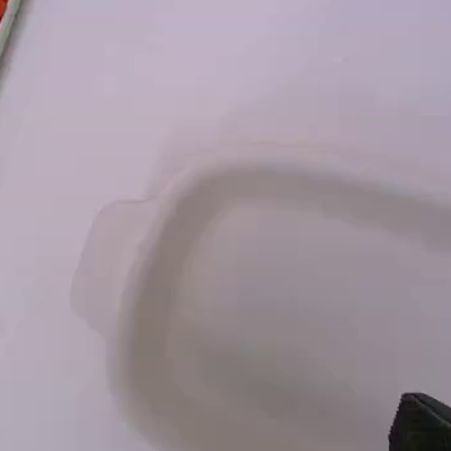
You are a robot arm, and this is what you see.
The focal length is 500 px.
tool tip to the dish at (333, 299): 16.7 cm.
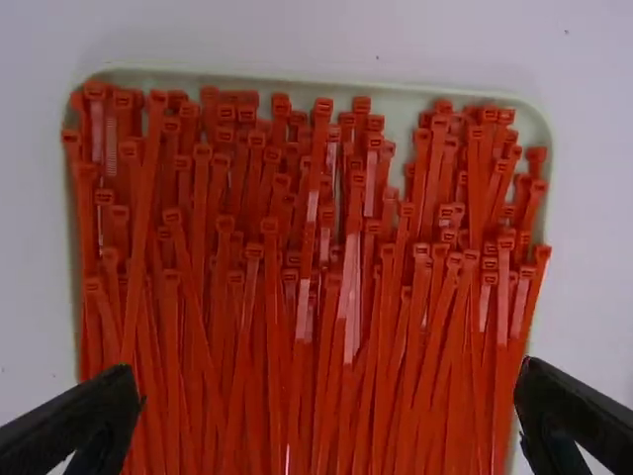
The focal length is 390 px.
tool tip to the tray at (401, 94): 16.9 cm.
